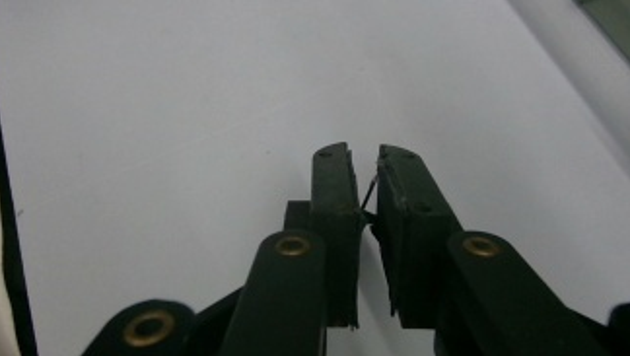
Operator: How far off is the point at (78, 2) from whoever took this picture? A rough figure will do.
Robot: 161 millimeters
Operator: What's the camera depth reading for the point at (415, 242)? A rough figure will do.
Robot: 75 millimeters
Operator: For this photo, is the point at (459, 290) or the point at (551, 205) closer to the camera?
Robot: The point at (459, 290)
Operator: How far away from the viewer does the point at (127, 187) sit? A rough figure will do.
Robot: 135 millimeters
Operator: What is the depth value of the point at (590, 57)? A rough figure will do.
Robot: 136 millimeters
